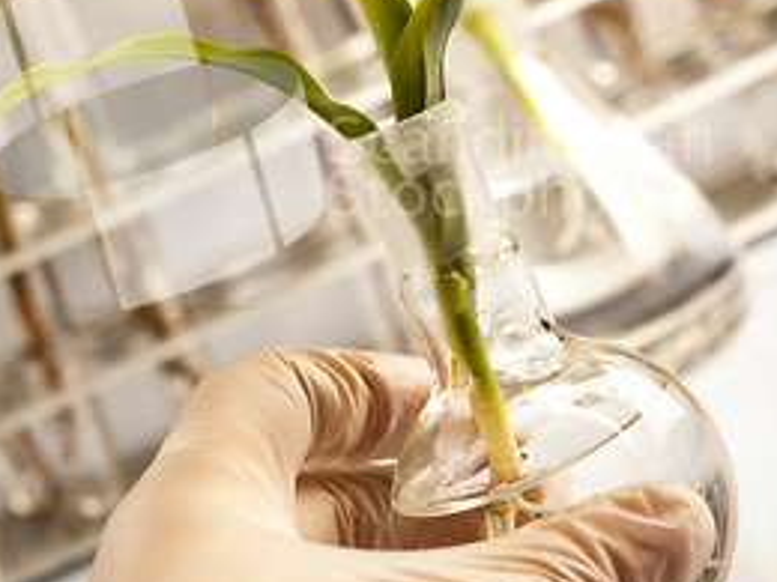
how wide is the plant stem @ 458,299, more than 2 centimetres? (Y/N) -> N
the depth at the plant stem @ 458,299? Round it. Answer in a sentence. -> The estimated depth of the plant stem @ 458,299 from the camera is 34 centimetres.
